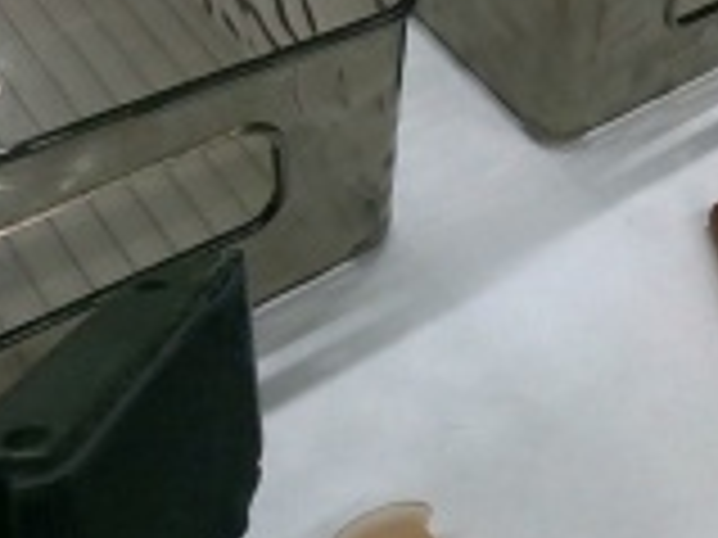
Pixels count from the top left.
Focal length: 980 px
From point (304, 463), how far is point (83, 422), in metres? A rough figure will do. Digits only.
0.15
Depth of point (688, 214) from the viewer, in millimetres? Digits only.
260
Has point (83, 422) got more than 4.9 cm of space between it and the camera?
yes
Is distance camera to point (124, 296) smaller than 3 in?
no
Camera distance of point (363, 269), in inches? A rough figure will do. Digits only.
10
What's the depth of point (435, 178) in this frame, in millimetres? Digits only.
268
